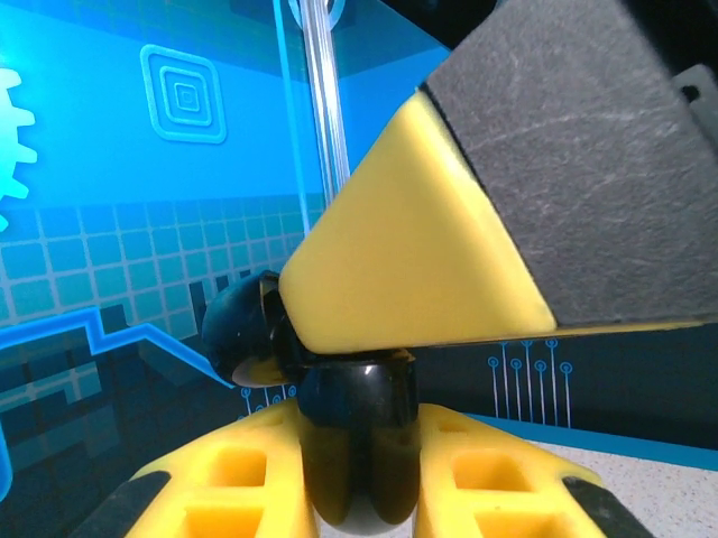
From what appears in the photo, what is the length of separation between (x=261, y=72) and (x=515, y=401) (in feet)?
2.170

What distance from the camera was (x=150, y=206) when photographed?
519 mm

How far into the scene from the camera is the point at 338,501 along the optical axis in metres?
0.065

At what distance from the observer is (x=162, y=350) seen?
1.717ft

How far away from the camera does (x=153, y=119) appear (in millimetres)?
525

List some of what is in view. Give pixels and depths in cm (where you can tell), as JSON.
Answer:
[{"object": "rounded black lid", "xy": [236, 325]}, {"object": "glossy black charging case", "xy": [357, 476], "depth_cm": 6.4}, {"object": "blue patterned wall", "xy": [135, 202], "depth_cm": 50.4}, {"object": "clear upright post", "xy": [325, 102]}]

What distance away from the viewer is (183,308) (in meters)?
0.551

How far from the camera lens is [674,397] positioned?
0.583 metres

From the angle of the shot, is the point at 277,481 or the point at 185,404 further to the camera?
the point at 185,404

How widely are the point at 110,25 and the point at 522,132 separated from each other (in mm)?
589

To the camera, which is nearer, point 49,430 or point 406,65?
point 49,430

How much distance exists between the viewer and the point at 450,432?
0.075 m

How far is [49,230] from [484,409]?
0.664 metres

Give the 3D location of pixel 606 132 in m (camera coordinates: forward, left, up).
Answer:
(0.048, -0.028, 0.015)

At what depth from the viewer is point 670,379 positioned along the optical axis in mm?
582

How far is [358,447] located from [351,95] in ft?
2.527

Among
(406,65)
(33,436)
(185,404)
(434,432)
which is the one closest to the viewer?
(434,432)

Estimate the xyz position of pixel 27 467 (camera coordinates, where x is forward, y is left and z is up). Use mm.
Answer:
(404, 309, -186)
